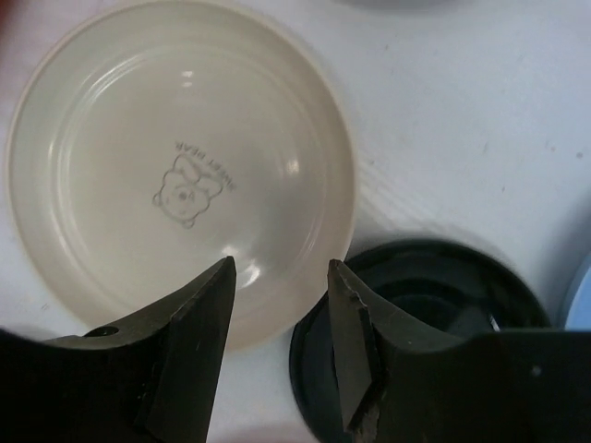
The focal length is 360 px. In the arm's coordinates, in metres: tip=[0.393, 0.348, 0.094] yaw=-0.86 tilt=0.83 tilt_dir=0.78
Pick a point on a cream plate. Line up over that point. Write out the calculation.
Cream plate: pixel (179, 142)
Going straight down, the gripper lands at: (294, 246)
Offset right in the image ≈ -0.069 m
Offset up in the image ≈ 0.062 m
Image right, in the arm's axes = (cos(yaw), sin(yaw)) = (cos(-0.86), sin(-0.86)) = (0.652, -0.758)
Image up, in the arm's axes = (-sin(yaw), cos(yaw)) = (0.758, 0.652)
Move = offset right * image right + offset up * image up = -0.069 * (0.652, -0.758) + 0.062 * (0.758, 0.652) = (0.002, 0.093) m
Target = tip + move = (0.393, 0.348) + (0.002, 0.093) = (0.395, 0.441) m
Distance to move = sqrt(0.002^2 + 0.093^2) = 0.093 m
Lined up already (within 0.02 m)? 0.093 >= 0.02, so no
